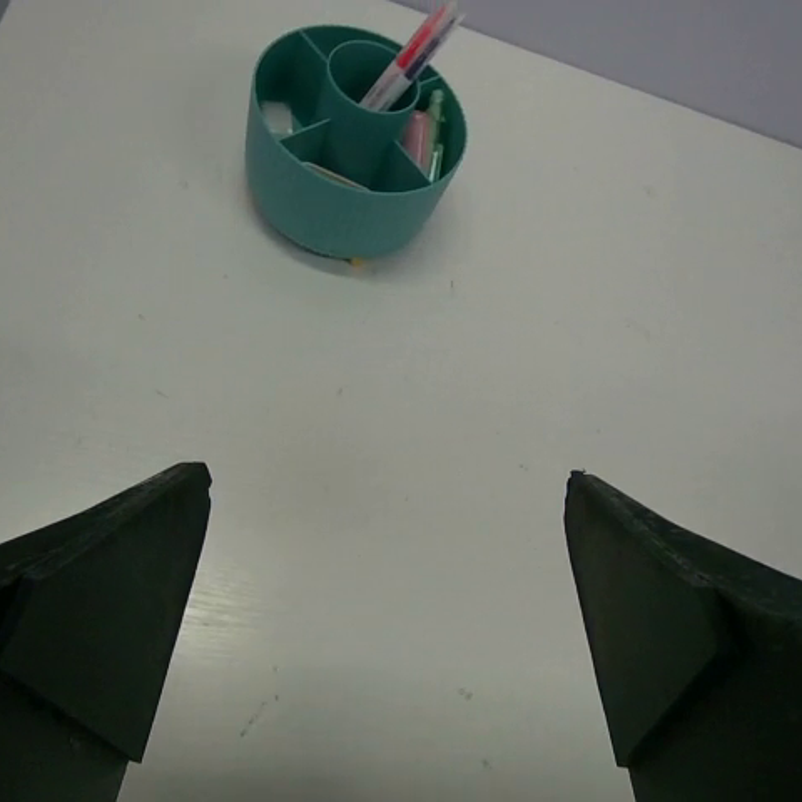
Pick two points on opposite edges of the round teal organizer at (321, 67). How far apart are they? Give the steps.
Actual size: about 14.7 cm
Edges: (248, 130), (462, 157)
Size in pixels = sqrt((462 - 248)^2 + (157 - 130)^2) = 216 px
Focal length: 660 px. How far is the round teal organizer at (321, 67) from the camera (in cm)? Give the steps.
Distance = focal length * actual size / size in pixels = 660 * 14.7 / 216 = 44.9 cm
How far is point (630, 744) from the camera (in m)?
0.10
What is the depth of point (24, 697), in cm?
8.0
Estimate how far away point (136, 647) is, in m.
0.11
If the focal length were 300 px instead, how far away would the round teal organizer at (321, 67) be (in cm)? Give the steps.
Distance = focal length * actual size / size in pixels = 300 * 14.7 / 216 = 20.4 cm
